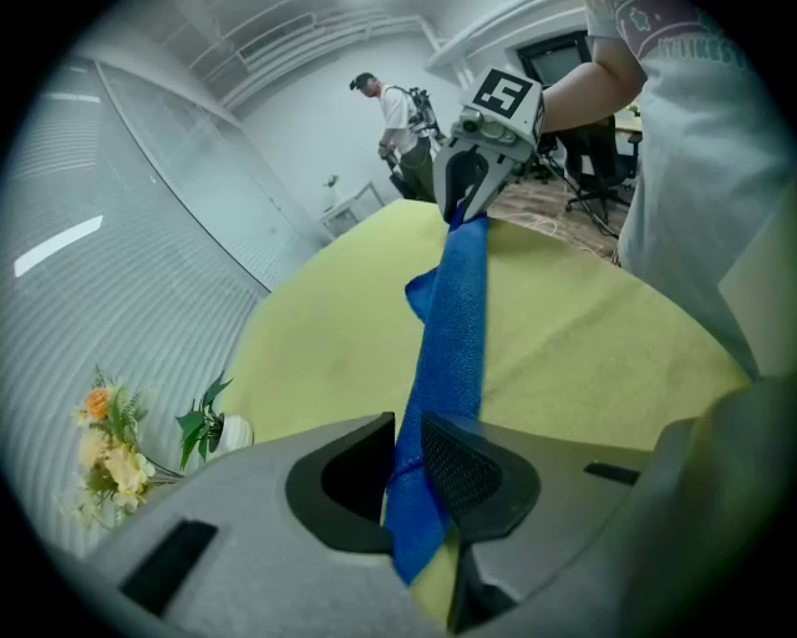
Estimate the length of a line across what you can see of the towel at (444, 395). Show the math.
Physical size: about 4.3 cm
Opposite edges: (411, 393), (481, 399)
Apparent size = sqrt((481 - 411)^2 + (399 - 393)^2) = 70 px
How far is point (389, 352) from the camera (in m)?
0.166
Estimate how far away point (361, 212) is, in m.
2.191
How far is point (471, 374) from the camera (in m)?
0.115
